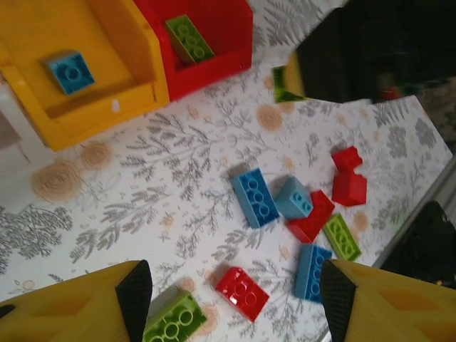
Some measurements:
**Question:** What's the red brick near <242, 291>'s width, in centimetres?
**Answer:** 3.1 centimetres

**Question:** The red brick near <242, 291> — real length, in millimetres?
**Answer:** 52 millimetres

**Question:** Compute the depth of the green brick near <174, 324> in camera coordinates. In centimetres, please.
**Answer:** 25.0 centimetres

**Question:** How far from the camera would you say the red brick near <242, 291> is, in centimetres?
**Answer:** 28.3 centimetres

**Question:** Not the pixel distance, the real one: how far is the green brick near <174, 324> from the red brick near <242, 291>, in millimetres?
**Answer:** 73 millimetres

